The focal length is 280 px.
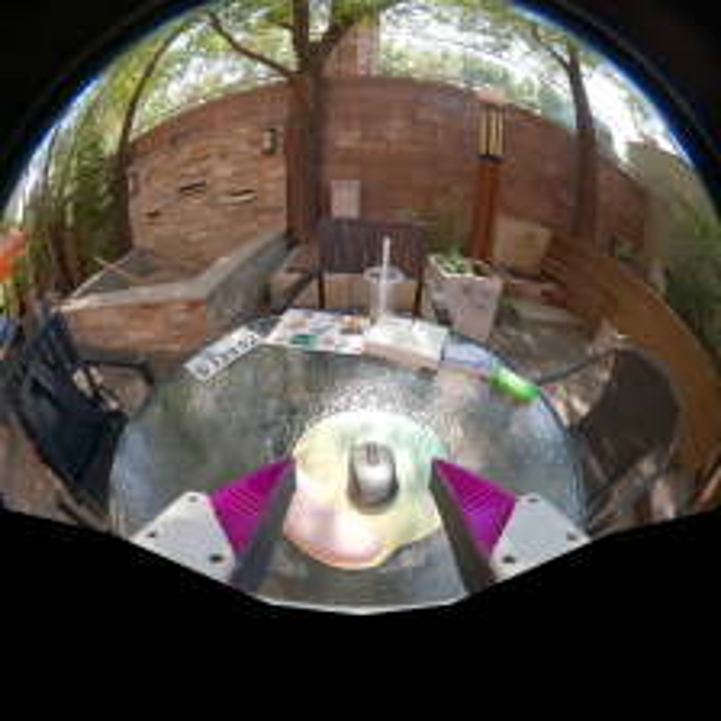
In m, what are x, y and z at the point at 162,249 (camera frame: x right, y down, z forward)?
(-2.809, -1.558, 3.001)

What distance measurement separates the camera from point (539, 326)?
2.258 metres

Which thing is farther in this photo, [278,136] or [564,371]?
[278,136]

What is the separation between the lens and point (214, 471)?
33.3 centimetres

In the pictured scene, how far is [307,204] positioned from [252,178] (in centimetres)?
74.9

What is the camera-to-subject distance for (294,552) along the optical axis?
0.258 metres

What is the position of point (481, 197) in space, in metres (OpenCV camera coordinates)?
(0.933, -1.255, 1.777)

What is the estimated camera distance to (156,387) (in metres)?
0.449

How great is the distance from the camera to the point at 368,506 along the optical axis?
1.021ft

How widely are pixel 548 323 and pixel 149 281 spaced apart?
477.4 cm

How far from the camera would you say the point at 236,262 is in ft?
6.286

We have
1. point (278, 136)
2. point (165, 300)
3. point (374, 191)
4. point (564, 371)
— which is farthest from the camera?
point (374, 191)

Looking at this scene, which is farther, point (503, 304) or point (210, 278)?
point (503, 304)

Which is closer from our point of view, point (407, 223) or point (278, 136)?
point (407, 223)

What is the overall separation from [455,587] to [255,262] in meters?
2.408

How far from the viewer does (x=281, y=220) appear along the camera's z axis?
2.838m

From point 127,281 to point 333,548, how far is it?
404.6 cm

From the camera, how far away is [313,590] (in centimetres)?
22.1

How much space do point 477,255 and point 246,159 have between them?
2661 mm

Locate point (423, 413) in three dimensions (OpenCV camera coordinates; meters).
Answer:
(0.100, 0.087, 0.440)

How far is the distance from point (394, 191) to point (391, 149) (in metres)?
0.537

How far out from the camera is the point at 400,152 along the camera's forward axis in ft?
8.319

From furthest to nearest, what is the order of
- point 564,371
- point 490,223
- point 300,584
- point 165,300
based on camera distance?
point 490,223 > point 165,300 > point 564,371 > point 300,584
